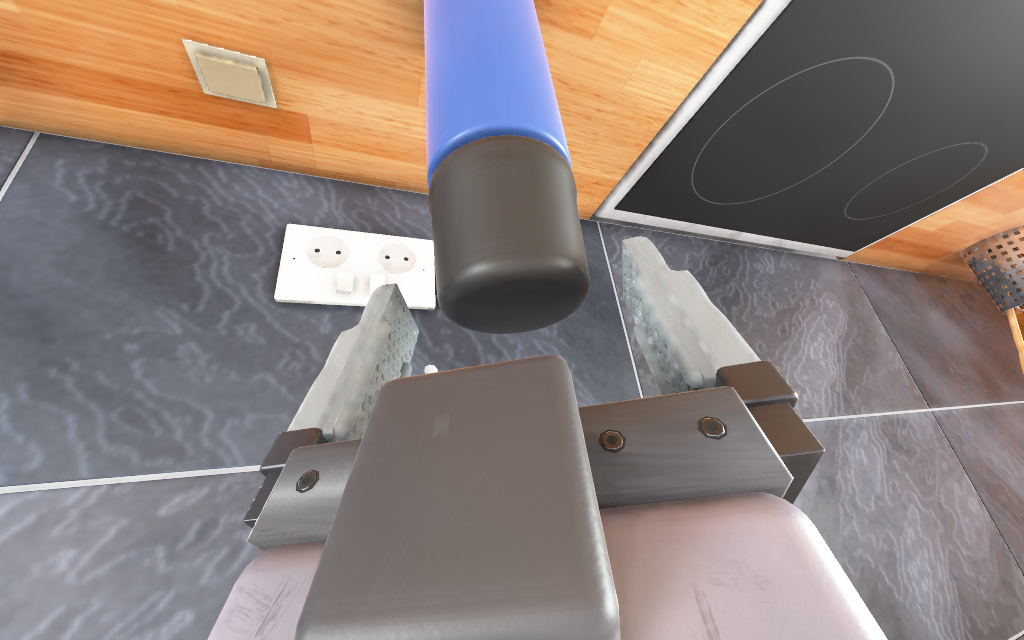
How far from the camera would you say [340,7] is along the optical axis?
0.878 ft

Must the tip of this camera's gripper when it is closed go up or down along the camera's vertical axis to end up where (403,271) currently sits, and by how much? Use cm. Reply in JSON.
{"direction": "up", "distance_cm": 3.8}

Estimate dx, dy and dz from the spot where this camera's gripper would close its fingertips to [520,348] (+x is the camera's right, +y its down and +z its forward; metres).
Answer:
(0.009, 0.045, 0.243)

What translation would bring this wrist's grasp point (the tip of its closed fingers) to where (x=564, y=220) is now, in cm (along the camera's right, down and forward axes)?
(2.2, -2.7, -1.0)

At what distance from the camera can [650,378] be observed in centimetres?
44.4

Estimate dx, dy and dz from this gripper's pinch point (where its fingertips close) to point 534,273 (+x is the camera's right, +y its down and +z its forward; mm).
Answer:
(8, -4, -23)

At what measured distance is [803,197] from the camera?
528 mm

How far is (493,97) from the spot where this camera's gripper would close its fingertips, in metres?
0.09

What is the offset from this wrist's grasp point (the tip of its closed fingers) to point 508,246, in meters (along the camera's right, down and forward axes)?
(-0.001, -0.014, -0.024)

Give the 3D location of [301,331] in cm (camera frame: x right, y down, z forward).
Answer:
(-19.4, 1.1, 33.1)

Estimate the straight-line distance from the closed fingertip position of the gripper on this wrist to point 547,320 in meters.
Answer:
0.03

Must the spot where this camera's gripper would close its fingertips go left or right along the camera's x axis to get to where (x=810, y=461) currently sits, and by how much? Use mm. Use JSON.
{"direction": "right", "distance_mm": 58}

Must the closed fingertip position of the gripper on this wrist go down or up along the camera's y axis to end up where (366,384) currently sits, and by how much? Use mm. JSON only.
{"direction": "down", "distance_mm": 34}

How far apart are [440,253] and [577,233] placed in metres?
0.06

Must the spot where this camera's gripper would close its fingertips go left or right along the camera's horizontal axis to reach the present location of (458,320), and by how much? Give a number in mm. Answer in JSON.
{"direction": "left", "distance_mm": 24}

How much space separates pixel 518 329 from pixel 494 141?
86 millimetres

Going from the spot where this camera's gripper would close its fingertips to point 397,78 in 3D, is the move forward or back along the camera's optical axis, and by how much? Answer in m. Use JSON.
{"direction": "forward", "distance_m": 0.161}

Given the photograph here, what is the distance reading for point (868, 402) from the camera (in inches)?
22.50

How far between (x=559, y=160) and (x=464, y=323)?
8.5cm

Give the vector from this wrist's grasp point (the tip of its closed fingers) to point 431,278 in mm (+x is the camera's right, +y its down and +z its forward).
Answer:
(-87, -31, 231)
